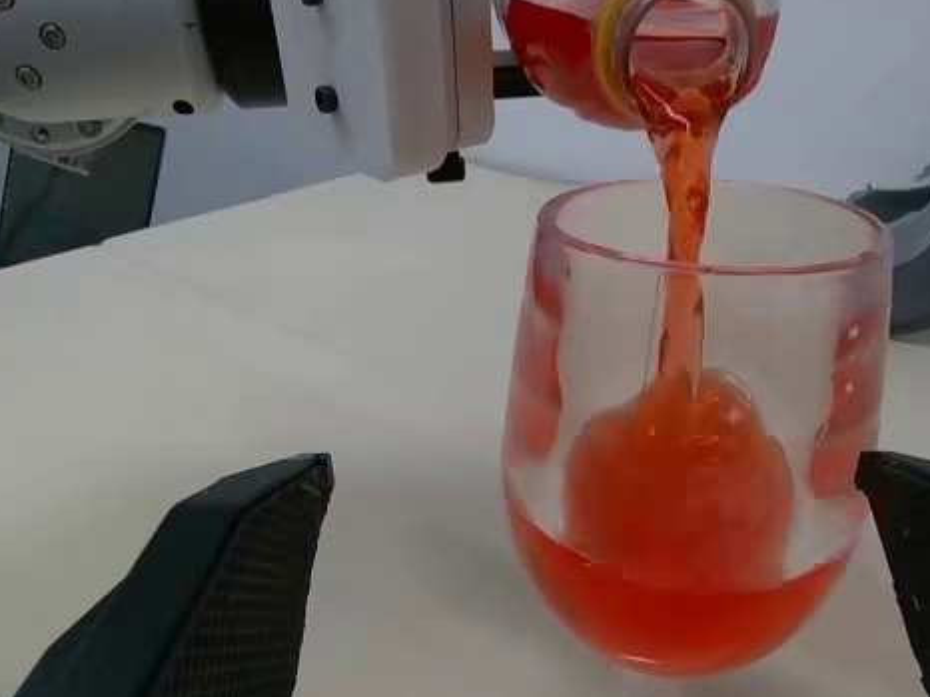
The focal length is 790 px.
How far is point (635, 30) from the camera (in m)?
0.14
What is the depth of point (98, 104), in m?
0.20
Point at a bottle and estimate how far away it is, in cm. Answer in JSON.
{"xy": [603, 4], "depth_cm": 13.9}
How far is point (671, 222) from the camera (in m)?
0.15
